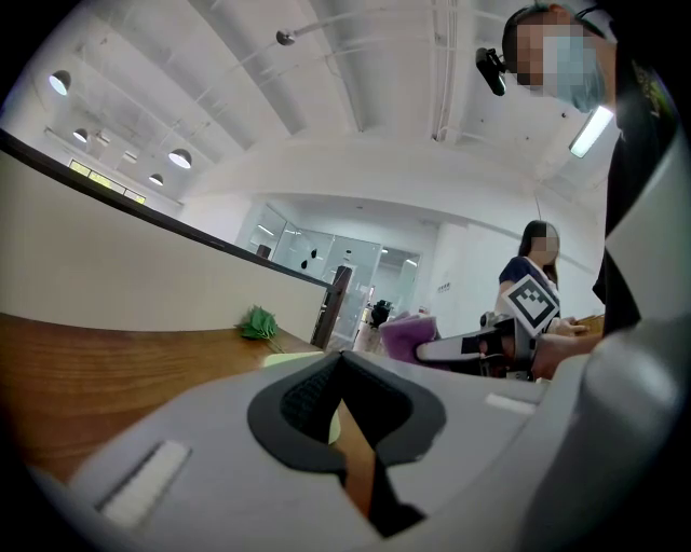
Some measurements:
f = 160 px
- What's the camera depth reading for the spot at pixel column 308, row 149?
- 8.0 ft
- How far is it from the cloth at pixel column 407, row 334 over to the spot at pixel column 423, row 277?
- 11.2 ft
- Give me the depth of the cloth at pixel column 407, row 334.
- 0.6 ft
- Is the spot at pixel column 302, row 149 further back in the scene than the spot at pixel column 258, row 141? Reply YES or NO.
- NO
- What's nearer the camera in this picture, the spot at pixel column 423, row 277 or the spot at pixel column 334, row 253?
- the spot at pixel column 423, row 277
